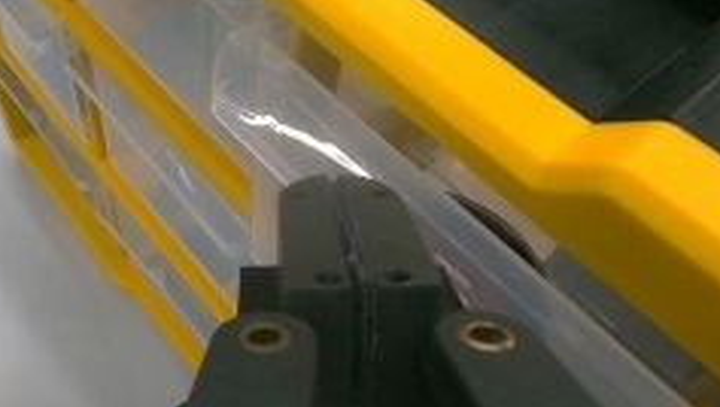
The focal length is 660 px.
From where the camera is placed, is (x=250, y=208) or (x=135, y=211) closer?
(x=250, y=208)

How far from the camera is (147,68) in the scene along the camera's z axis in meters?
0.21

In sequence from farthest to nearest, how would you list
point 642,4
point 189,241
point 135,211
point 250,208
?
1. point 135,211
2. point 189,241
3. point 250,208
4. point 642,4

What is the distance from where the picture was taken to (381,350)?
81 mm

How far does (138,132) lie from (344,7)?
13.8 cm

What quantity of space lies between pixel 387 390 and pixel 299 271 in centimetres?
1.8

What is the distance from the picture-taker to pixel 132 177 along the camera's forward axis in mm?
290

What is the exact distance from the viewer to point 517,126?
10.2 cm

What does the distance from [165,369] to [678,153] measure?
0.34 m

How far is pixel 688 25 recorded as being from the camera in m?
0.12

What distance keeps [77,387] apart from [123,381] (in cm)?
2.5

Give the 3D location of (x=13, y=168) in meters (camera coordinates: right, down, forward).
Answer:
(-0.240, -0.024, 0.431)

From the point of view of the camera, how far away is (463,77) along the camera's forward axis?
0.11m

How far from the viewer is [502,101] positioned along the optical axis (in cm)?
10.4

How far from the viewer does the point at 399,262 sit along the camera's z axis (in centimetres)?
8.6

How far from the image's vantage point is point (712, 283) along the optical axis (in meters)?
0.09

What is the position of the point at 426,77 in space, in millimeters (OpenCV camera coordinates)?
(10, -20, 106)

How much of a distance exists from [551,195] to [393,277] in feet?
0.09

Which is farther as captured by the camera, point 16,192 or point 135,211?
point 16,192

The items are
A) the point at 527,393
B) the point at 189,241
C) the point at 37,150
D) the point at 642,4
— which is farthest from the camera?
the point at 37,150

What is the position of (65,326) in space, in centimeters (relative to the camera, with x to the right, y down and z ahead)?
(-17.6, 7.4, 37.7)

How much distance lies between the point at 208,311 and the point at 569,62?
0.21 meters

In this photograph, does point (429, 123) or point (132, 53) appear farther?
point (132, 53)
